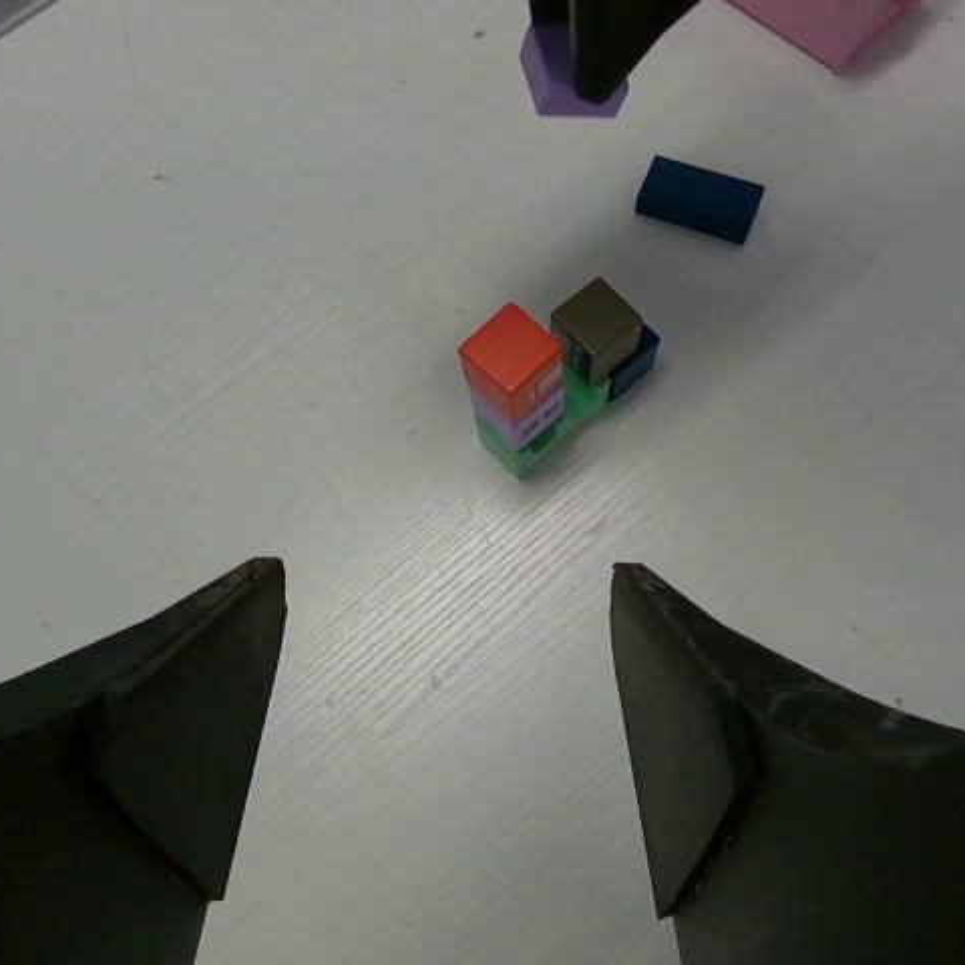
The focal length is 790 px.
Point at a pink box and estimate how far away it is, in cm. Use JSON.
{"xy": [829, 39], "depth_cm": 42.4}
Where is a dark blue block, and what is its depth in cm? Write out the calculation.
Pixel: (684, 196)
Opposite edges: (644, 183), (755, 216)
Size in the image = √((755 − 644)² + (216 − 183)²) = 116 px
Actual size ≈ 5.9 cm
Distance from the camera = focal length × actual size / size in the image = 790 × 5.9 / 116 = 40.2 cm
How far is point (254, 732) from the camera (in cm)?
13.2
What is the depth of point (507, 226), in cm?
42.5
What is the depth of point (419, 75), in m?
0.462
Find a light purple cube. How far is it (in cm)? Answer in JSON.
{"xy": [547, 45], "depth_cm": 26.8}
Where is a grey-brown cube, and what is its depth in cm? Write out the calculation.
Pixel: (596, 326)
Opposite edges: (567, 301), (624, 358)
Size in the image = √((624 − 567)² + (358 − 301)²) = 81 px
Actual size ≈ 3.5 cm
Distance from the camera = focal length × actual size / size in the image = 790 × 3.5 / 81 = 34.1 cm
